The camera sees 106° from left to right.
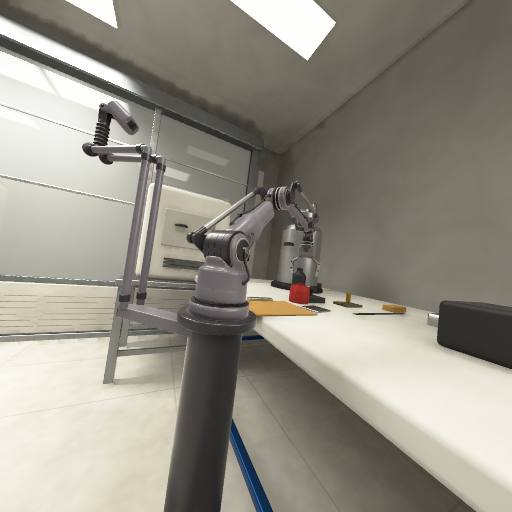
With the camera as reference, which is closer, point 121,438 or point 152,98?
point 121,438

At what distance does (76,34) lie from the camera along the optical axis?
6.527 feet

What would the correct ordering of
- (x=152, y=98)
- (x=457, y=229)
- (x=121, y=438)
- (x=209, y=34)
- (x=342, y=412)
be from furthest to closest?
(x=152, y=98) → (x=209, y=34) → (x=342, y=412) → (x=457, y=229) → (x=121, y=438)

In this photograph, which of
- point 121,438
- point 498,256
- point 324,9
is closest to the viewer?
point 121,438

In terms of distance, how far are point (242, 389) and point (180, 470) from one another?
1.363 meters

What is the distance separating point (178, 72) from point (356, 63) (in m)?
1.995

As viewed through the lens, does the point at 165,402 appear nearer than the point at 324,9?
Yes

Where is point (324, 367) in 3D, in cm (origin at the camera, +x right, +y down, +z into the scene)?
(13.3, 21.7, 36.8)

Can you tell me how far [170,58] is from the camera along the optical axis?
2115 mm

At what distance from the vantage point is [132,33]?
1.916 meters

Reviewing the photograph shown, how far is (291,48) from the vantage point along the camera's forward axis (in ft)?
6.150

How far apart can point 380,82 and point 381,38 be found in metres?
0.358

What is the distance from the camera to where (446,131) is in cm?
144.6

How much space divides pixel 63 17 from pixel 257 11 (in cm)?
192.5

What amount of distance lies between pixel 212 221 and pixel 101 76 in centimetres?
289.3

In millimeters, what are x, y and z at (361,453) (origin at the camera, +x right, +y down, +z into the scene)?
(614, 1150, 1102)

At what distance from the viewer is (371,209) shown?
6.215 feet

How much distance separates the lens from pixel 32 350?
170.5 cm

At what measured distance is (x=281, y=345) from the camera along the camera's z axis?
49.4 centimetres

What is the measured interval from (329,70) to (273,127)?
1.066 meters

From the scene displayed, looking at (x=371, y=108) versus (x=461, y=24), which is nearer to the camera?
(x=461, y=24)

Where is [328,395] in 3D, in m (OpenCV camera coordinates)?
(0.609, 1.172, 1.591)

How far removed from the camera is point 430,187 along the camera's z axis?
4.885 feet
